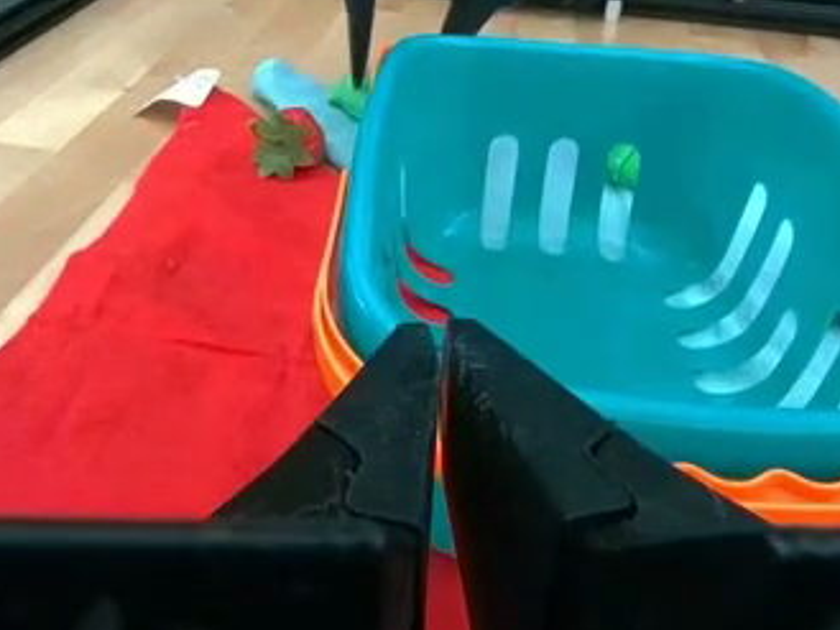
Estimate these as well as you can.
Input: To bring the strawberry located at column 289, row 151 within the gripper's grasp, should the gripper travel toward the camera image's left side?
Output: yes
Input: Relative to the small teal plastic basket located at column 744, row 297, is steering to the right a move toward or away from it?
Output: toward
Input: If the camera pans right, does the strawberry located at column 289, row 151 leave the frame earlier or later than whatever is at the centre right now?
Output: earlier
